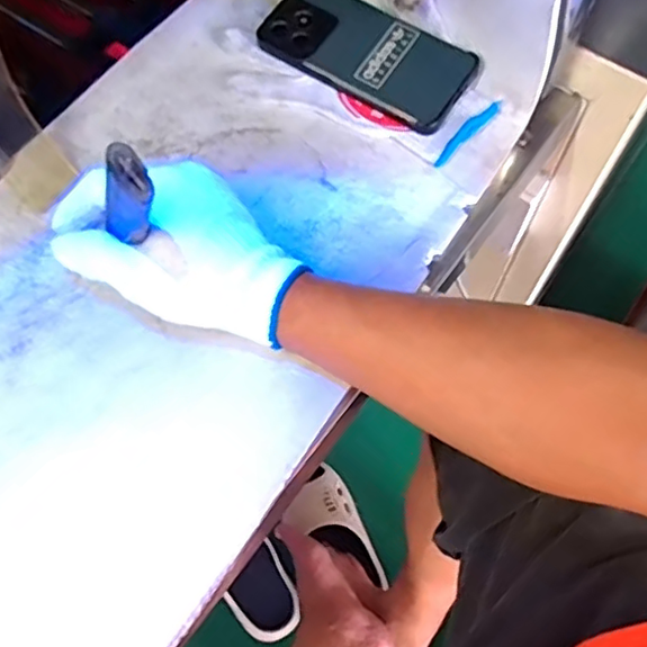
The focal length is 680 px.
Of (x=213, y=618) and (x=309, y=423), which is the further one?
(x=213, y=618)

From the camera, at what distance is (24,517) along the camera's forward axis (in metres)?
0.396

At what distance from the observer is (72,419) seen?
42.4 cm

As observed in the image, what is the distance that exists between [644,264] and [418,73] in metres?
1.059

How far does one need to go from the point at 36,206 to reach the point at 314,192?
19.5cm

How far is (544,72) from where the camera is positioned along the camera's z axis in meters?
0.507

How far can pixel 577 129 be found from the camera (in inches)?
23.81

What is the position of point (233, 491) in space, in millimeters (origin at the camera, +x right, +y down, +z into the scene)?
(-54, 100, 403)

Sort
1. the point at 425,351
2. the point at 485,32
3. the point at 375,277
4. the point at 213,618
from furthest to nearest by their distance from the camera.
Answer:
the point at 213,618
the point at 485,32
the point at 375,277
the point at 425,351

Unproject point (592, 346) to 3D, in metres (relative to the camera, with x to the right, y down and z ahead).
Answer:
(0.138, 0.011, 0.342)

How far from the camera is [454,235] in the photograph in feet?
1.629

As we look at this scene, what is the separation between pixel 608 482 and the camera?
336mm

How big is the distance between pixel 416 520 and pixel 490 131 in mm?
506

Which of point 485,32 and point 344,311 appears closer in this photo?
point 344,311

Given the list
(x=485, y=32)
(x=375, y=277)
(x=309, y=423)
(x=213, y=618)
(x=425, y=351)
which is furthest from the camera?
(x=213, y=618)

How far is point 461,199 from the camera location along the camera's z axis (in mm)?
506

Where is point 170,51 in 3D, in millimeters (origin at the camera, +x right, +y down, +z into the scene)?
(-121, -215, 559)

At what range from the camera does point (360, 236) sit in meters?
0.489

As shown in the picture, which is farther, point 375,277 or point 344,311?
point 375,277

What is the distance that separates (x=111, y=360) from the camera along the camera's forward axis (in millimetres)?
442

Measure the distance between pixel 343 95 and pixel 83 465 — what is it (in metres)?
0.333

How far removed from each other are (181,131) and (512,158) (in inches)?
10.00

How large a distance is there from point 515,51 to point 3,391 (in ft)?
1.396
